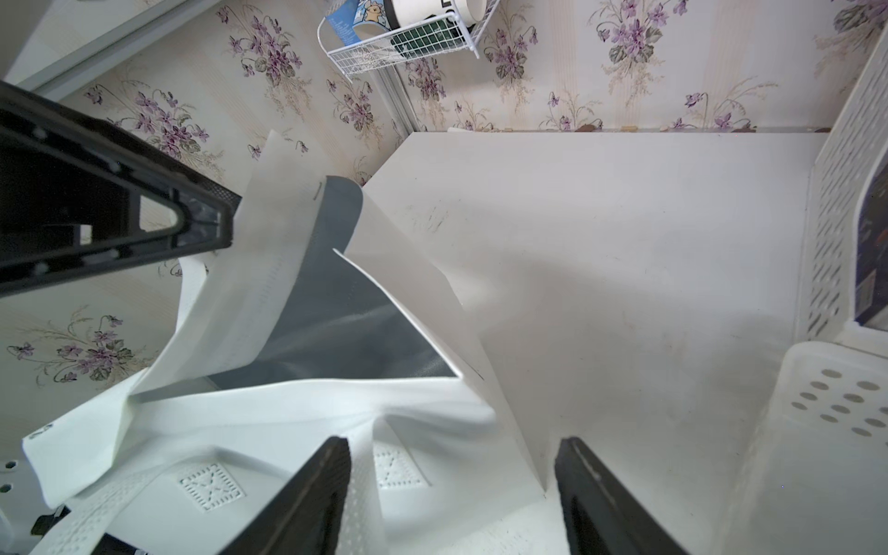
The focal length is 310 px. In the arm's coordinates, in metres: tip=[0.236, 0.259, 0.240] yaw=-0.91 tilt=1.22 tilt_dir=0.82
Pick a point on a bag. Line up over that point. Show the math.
Bag: at (201, 446)
Spot straight below the gripper: (555, 527)
Gap right in the picture ≈ -0.146 m
Gap up in the picture ≈ 0.018 m
Picture right, in the arm's axes = (cos(yaw), sin(yaw)) = (cos(-0.91), sin(-0.91)) = (0.614, -0.790)
Picture up, in the arm's axes = (-sin(yaw), cos(yaw)) = (0.790, 0.614)
Move = gap right × picture right + gap up × picture up = -0.146 × (0.614, -0.790) + 0.018 × (0.790, 0.614) = (-0.075, 0.126) m
Target = tip + move = (0.236, 0.259) + (-0.075, 0.126) = (0.161, 0.385) m
Length of the move = √((-0.075)² + 0.126²) = 0.147 m
Already lined up (within 0.02 m)? 0.147 ≥ 0.02, so no
